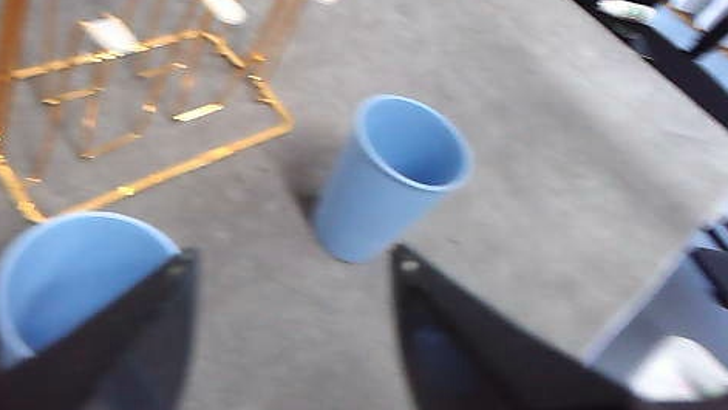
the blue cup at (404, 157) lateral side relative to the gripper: right
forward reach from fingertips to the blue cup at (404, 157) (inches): 14
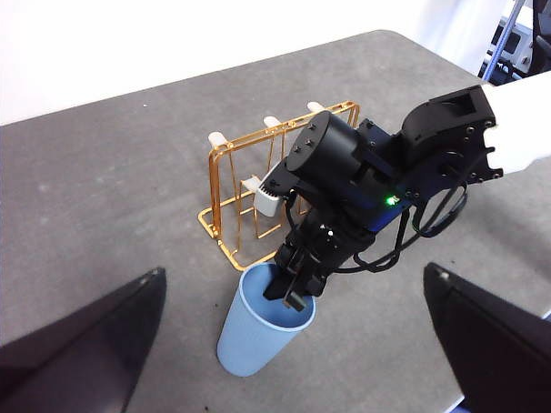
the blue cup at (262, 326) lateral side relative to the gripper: left
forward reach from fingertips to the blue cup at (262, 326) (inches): 8
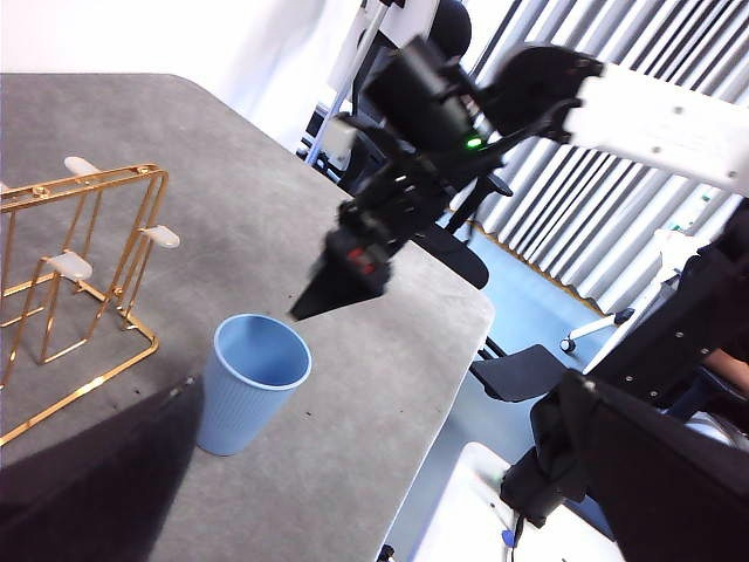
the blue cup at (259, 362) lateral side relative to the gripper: left
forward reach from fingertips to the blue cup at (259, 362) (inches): 12
